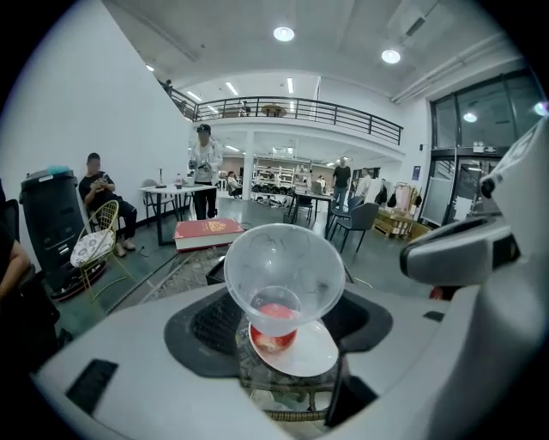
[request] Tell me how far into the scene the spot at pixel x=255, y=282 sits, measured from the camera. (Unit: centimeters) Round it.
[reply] 10 cm.
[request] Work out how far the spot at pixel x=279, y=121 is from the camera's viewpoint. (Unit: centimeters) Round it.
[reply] The camera is 334 cm from the spot at pixel x=279, y=121.
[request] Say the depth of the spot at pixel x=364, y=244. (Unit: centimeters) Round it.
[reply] 215 cm, roughly.
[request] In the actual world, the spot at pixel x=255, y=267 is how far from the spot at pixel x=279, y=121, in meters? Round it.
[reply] Approximately 4.41 m.
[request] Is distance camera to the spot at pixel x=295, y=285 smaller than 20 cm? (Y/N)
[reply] Y.
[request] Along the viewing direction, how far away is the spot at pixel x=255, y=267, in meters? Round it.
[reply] Depth: 0.09 m.
